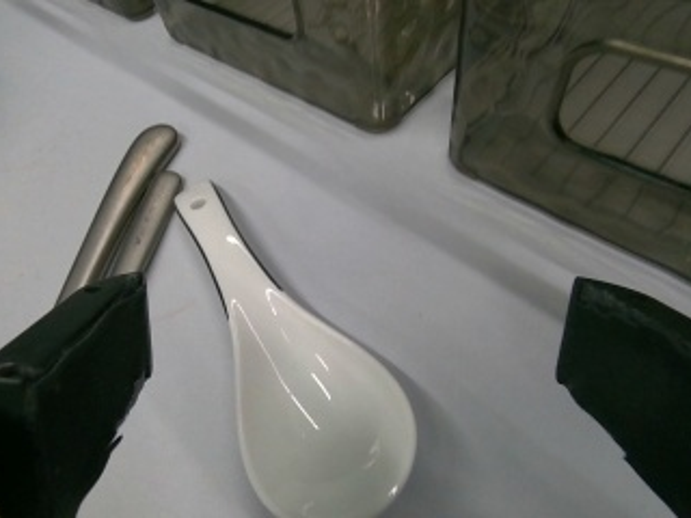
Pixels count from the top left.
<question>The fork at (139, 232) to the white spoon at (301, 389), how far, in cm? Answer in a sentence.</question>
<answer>Taking depth into account, the fork at (139, 232) and the white spoon at (301, 389) are 9.0 cm apart.</answer>
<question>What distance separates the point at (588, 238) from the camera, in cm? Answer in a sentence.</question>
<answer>From the viewpoint of this photo, the point at (588, 238) is 15.0 cm away.</answer>
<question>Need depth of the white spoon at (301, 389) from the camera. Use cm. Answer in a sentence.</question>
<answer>Measured from the camera, the white spoon at (301, 389) is 12.8 cm away.</answer>
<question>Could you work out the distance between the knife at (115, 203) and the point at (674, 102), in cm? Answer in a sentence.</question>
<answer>The actual distance between the knife at (115, 203) and the point at (674, 102) is close to 17.6 cm.</answer>
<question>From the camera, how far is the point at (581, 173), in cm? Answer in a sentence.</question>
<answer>In this image, the depth of the point at (581, 173) is roughly 13.7 cm.</answer>
